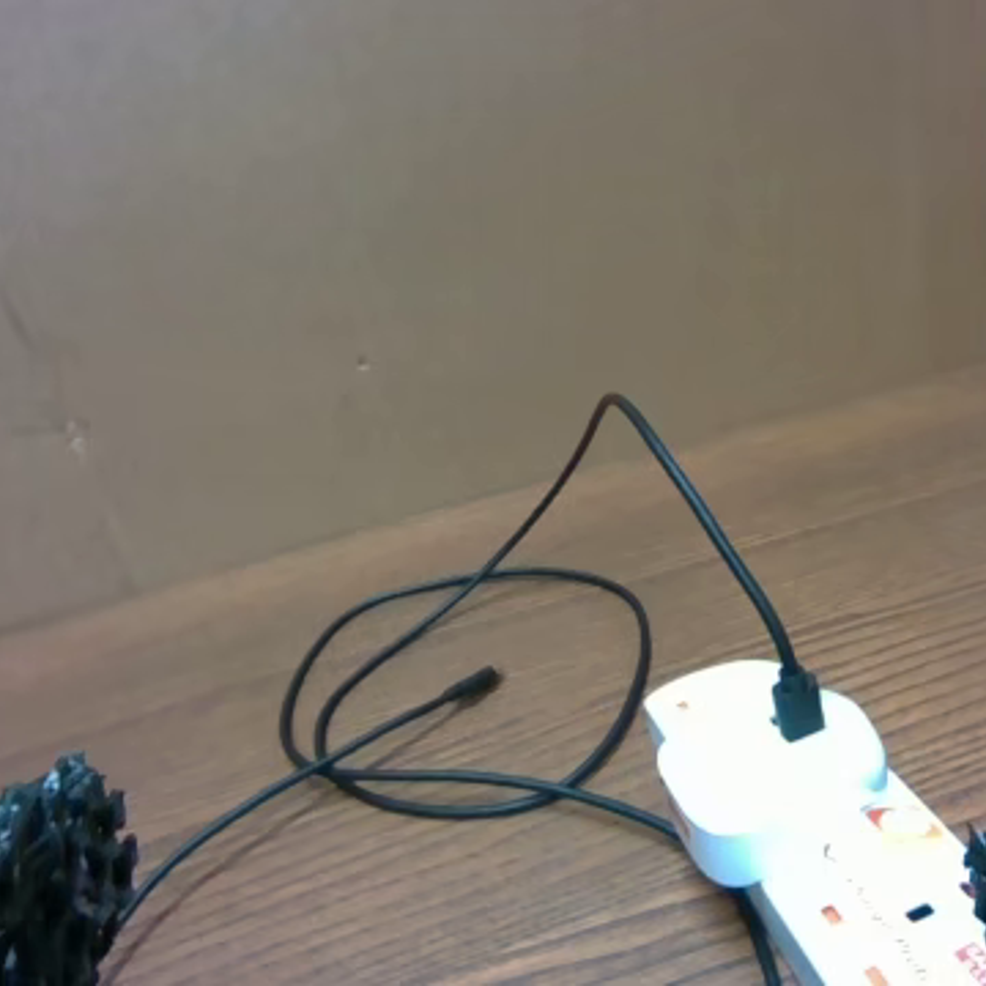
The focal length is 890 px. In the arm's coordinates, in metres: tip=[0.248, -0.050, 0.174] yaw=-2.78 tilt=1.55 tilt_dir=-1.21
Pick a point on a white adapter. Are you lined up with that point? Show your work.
White adapter: pixel (809, 831)
Where the gripper would land if lowered vertically: below the image
Error right in the image ≈ 0.044 m
Error up in the image ≈ 0.127 m
Image right, in the arm's axes = (cos(yaw), sin(yaw)) = (cos(-2.78), sin(-2.78)) = (-0.935, -0.354)
Image up, in the arm's axes = (-sin(yaw), cos(yaw)) = (0.354, -0.935)
Move = error right × image right + error up × image up = 0.044 × (-0.935, -0.354) + 0.127 × (0.354, -0.935) = (0.004, -0.134) m
Target = tip + move = (0.248, -0.050) + (0.004, -0.134) = (0.252, -0.184) m
Length of the move = √(0.004² + (-0.134)²) = 0.134 m
Lined up (within 0.02 m)? 0.134 ≥ 0.02, so no
